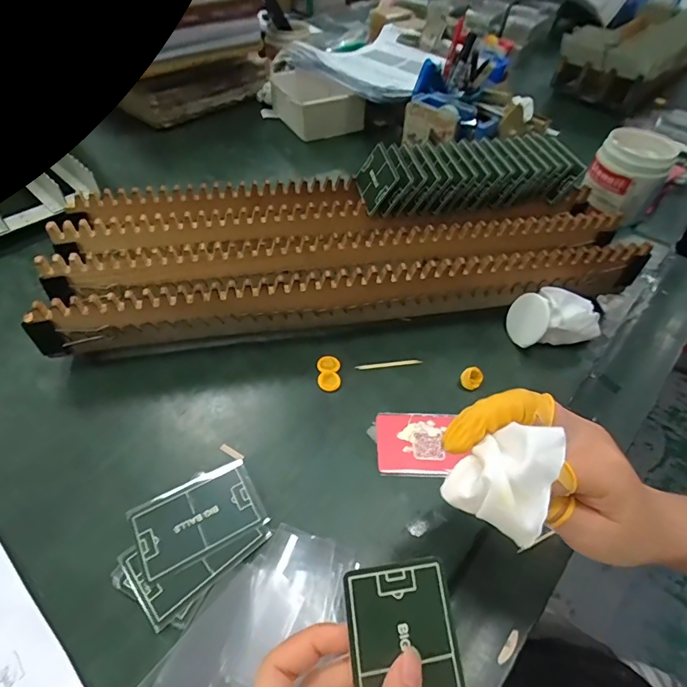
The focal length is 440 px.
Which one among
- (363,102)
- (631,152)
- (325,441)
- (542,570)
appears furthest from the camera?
(363,102)

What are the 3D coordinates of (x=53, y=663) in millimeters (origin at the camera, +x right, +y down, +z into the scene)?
(-175, 193, 263)

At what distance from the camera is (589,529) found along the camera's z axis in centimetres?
22.7

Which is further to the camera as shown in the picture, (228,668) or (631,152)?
(631,152)

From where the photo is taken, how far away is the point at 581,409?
42.2cm

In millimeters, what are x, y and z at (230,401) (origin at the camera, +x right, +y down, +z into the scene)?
(-101, 52, 394)

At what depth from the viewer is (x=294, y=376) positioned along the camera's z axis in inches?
16.34

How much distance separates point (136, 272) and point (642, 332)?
1.755 feet

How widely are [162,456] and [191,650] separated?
5.49 inches

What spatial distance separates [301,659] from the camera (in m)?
0.199

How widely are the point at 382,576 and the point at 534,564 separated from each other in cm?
15.7

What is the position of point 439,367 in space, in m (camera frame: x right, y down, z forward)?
(0.094, 0.024, 0.427)

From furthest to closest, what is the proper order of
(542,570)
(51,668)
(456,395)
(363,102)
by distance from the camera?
(363,102) > (456,395) > (542,570) > (51,668)

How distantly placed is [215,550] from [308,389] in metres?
0.155

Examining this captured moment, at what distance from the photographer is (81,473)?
1.117 ft

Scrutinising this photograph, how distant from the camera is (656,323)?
494 mm

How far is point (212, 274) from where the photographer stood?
1.400ft

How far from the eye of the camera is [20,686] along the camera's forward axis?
0.258m

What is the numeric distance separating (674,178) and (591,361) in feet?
1.482

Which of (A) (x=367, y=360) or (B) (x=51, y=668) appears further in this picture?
(A) (x=367, y=360)

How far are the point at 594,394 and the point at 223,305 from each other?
0.366 metres

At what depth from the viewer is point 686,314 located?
50.2cm

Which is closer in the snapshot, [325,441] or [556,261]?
[325,441]
